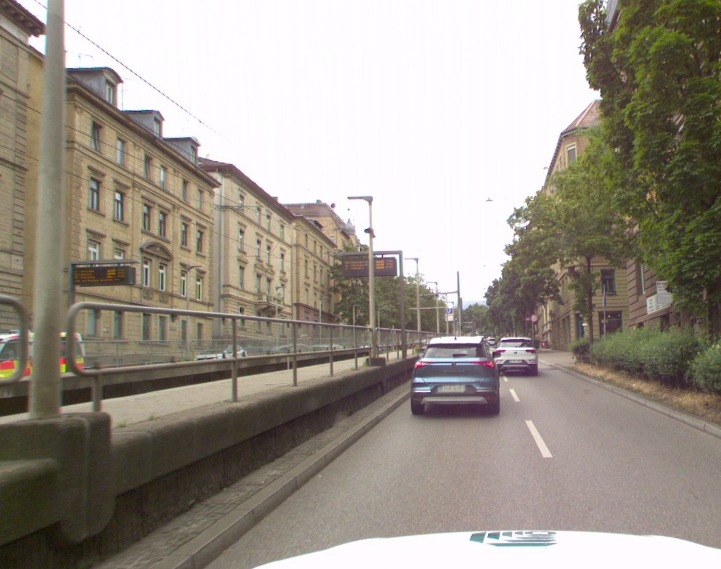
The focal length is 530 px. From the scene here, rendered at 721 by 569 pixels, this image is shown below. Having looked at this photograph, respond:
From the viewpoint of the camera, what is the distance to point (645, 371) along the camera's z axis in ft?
36.9

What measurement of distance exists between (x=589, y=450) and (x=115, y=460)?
17.5 ft

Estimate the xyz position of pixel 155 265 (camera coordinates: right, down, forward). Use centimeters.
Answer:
(-1251, -105, 3973)

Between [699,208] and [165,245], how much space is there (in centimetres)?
3661

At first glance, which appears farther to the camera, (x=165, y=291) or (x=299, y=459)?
(x=165, y=291)

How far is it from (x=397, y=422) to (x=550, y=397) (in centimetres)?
482

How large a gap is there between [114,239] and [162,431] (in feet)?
112

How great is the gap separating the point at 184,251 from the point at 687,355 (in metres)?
38.6

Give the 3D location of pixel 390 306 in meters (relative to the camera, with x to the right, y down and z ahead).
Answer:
(4.66, 3.03, 75.76)

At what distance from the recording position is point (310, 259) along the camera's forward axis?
7093 centimetres

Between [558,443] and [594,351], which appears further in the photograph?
[594,351]

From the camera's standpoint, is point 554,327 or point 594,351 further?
point 554,327

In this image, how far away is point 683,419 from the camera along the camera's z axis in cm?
808

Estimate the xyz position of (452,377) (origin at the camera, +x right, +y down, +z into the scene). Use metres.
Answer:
(1.69, 1.66, 9.46)

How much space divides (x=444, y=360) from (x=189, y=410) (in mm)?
5071

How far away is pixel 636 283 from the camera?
22.9 metres

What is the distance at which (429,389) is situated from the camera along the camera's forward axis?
9553 mm

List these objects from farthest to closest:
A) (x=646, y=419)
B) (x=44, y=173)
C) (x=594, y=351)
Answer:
(x=594, y=351) → (x=646, y=419) → (x=44, y=173)

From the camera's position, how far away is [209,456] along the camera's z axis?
5.15 metres

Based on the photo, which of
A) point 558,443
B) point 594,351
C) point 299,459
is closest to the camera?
point 299,459

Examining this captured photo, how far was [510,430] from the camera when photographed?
8.18 m

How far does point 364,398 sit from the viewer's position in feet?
36.3

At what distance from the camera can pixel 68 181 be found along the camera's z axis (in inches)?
162
